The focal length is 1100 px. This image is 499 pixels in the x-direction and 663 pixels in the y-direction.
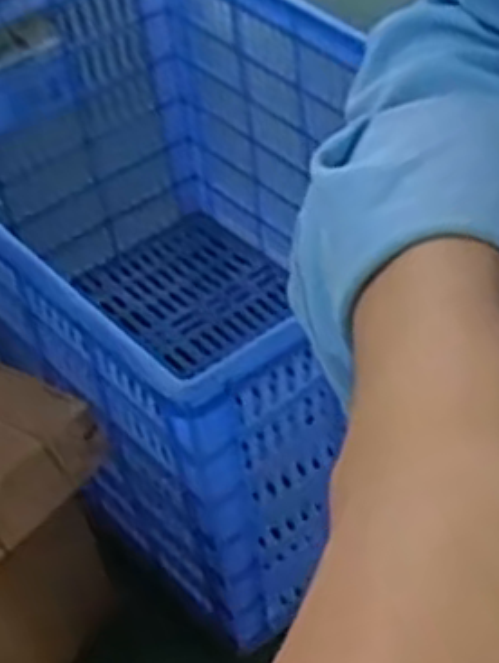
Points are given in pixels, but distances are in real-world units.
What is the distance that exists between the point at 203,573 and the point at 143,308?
1.745 feet

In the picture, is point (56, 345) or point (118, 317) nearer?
point (56, 345)

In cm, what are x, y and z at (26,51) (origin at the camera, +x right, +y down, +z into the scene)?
(-24.5, -30.6, 131.5)

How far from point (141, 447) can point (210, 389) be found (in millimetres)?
149

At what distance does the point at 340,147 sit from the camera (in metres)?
0.320

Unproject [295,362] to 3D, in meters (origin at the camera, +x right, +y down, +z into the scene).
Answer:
(0.038, 0.025, 0.899)

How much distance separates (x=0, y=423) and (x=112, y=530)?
24.2cm

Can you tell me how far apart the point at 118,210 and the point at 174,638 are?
0.591 metres

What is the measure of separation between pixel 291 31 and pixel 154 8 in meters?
0.235

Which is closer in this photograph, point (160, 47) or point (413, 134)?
point (413, 134)

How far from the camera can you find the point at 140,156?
151.9 cm

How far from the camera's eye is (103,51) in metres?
1.412

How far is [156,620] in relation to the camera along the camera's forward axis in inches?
48.41

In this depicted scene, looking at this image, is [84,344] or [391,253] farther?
[84,344]

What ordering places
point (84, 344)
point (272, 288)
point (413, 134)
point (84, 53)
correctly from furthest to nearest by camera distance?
1. point (272, 288)
2. point (84, 53)
3. point (84, 344)
4. point (413, 134)

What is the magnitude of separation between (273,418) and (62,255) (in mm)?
649

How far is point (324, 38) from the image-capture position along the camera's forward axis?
3.969ft

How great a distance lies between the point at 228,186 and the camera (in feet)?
5.066

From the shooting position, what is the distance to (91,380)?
3.191 feet

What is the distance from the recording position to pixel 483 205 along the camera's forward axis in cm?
27.0

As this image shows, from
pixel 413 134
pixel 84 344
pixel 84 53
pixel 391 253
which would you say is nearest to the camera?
pixel 391 253

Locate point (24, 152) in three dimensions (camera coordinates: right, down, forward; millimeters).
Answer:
(-264, -207, 1384)

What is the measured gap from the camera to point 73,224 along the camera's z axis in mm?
1491
